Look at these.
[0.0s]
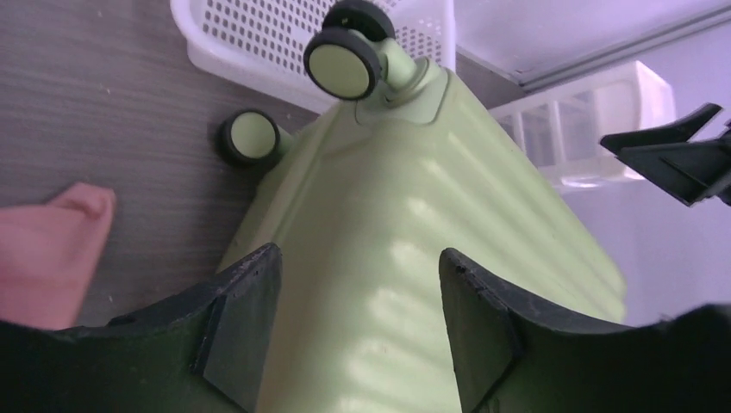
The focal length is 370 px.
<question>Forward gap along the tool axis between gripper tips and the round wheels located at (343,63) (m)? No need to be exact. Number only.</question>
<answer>0.15</answer>
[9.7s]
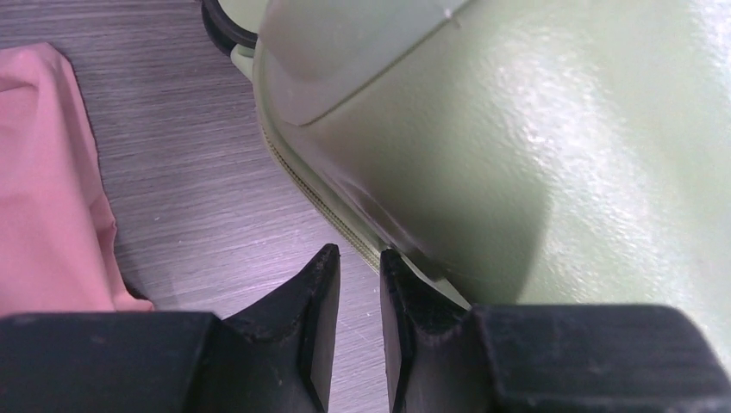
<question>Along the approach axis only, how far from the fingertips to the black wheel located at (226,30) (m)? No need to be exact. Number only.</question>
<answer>0.13</answer>
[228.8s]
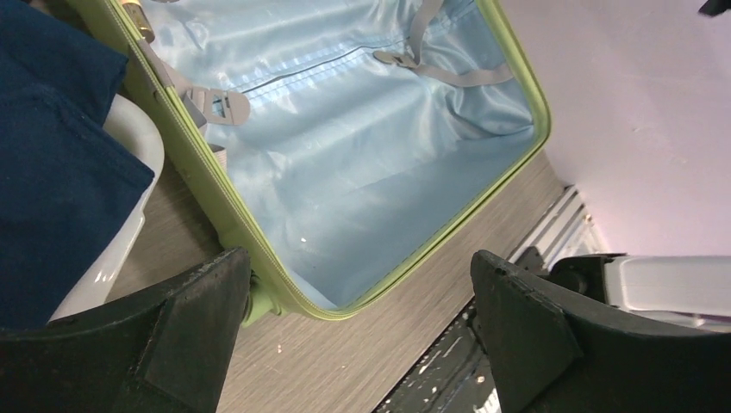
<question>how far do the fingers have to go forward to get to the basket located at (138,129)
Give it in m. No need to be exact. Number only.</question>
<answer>0.10</answer>
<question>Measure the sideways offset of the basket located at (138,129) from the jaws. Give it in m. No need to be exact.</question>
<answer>left by 0.13</answer>
